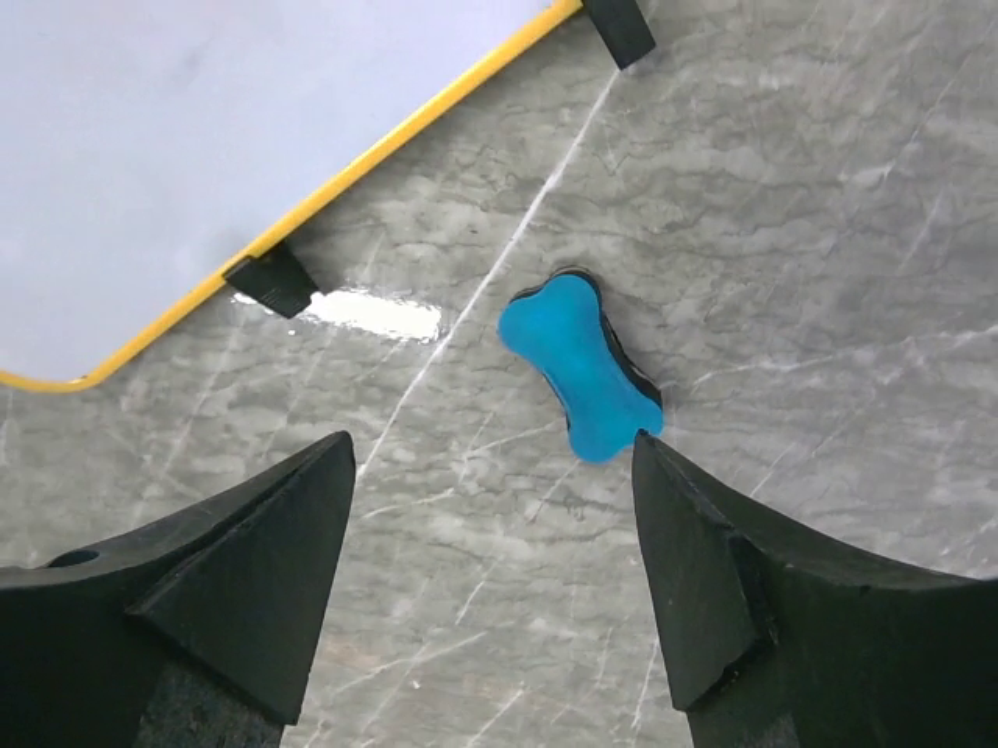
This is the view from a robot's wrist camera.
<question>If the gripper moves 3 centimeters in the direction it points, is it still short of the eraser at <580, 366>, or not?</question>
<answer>Yes.</answer>
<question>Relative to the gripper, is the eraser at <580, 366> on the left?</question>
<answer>No.</answer>
